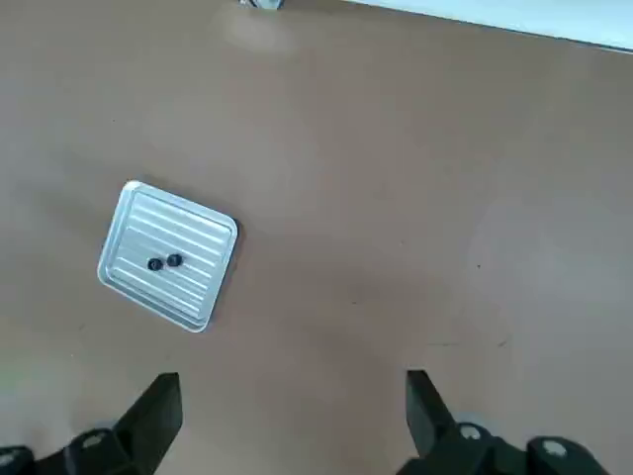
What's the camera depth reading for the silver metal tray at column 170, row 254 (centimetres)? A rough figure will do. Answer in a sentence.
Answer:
I'd estimate 66 centimeters.
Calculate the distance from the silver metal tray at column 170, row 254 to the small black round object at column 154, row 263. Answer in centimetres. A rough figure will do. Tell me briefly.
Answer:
Around 3 centimeters, point to point.
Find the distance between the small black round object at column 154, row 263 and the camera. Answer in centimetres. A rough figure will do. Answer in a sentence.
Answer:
I'd estimate 66 centimeters.
